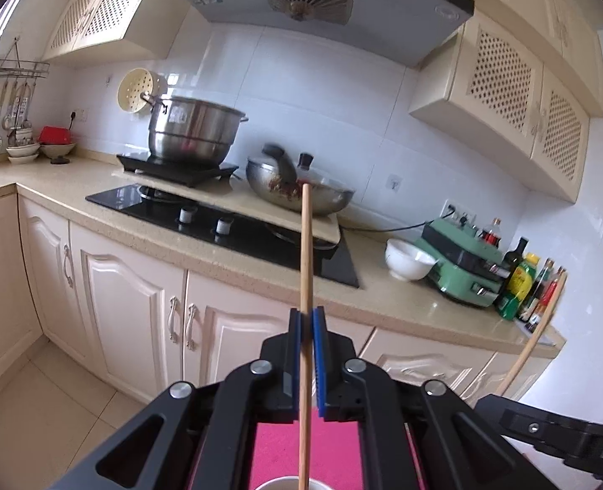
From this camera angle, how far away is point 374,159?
93.7 cm

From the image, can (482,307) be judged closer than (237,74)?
Yes

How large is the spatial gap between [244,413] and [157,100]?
75.9 centimetres

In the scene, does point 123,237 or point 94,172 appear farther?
point 94,172

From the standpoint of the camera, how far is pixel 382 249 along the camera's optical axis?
0.90m

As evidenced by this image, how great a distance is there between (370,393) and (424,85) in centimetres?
98.5

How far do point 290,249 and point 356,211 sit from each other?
469mm

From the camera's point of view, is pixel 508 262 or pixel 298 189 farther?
pixel 508 262

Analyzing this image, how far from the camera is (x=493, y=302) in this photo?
0.73m

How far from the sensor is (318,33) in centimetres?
76.4

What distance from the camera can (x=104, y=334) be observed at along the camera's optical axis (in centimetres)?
60.6

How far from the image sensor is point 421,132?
884 millimetres

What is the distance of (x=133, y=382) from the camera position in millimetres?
678

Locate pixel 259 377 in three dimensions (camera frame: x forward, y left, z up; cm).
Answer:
(7.4, 1.3, -4.2)

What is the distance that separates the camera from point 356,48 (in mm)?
790

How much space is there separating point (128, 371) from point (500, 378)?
48.54 inches

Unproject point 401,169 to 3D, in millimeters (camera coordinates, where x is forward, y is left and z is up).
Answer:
(940, -395, 300)
